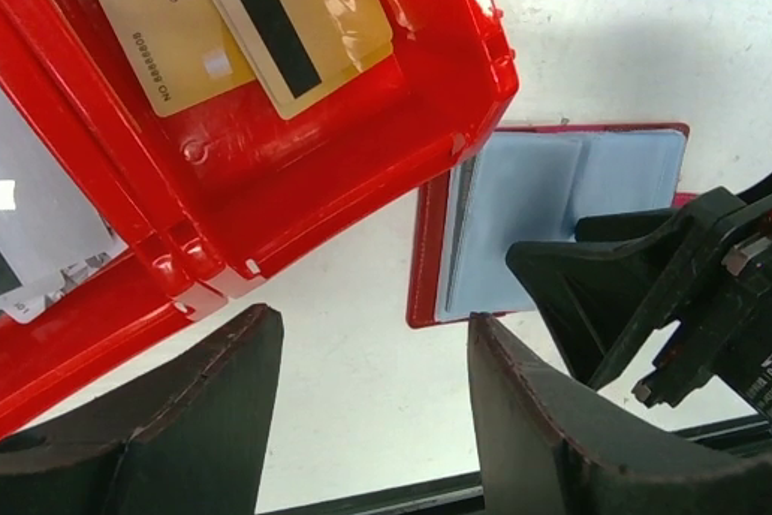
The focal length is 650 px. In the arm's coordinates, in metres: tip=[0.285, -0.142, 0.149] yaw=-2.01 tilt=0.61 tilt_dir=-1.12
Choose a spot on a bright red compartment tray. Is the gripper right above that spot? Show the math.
Bright red compartment tray: at (222, 184)
Going straight down, the gripper lands at: (249, 162)
Error right in the image ≈ -0.012 m
Error up in the image ≈ -0.008 m
Image right, in the arm's axes = (cos(yaw), sin(yaw)) = (cos(-2.01), sin(-2.01)) = (-0.425, -0.905)
Image up, in the arm's axes = (-sin(yaw), cos(yaw)) = (0.905, -0.425)
Move = error right × image right + error up × image up = -0.012 × (-0.425, -0.905) + (-0.008) × (0.905, -0.425) = (-0.002, 0.014) m
Target = tip + move = (0.285, -0.142) + (-0.002, 0.014) = (0.283, -0.128) m
Distance to move = √((-0.002)² + 0.014²) = 0.014 m
Lined up (within 0.02 m)? 0.014 < 0.02, so yes
